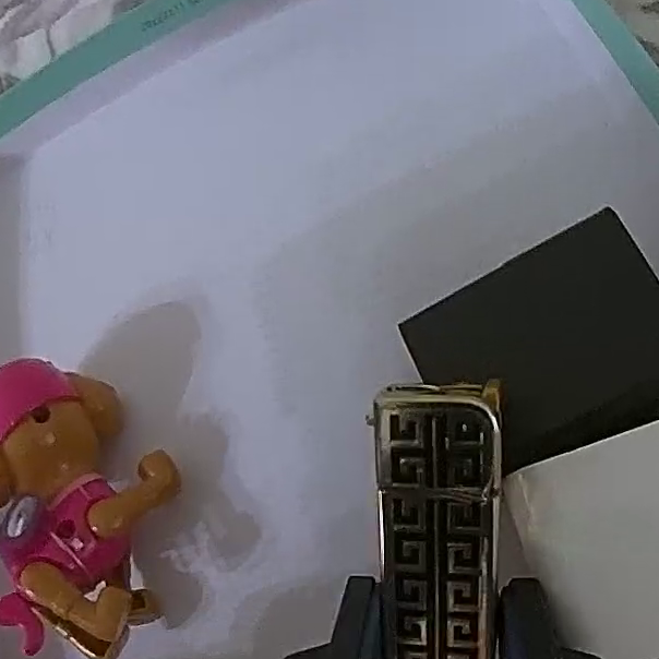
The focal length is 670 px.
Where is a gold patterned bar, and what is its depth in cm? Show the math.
Location: (440, 436)
Edge pixels: (383, 589), (494, 583)
Size in the image = √((494 - 383)² + (589 - 583)²) = 111 px
Actual size ≈ 1.9 cm
Distance = focal length × actual size / size in the image = 670 × 1.9 / 111 = 11.5 cm
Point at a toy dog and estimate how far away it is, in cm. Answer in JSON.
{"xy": [39, 422], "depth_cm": 14.6}
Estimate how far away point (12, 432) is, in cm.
14.0
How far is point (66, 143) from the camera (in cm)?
20.9
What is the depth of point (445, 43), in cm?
18.3
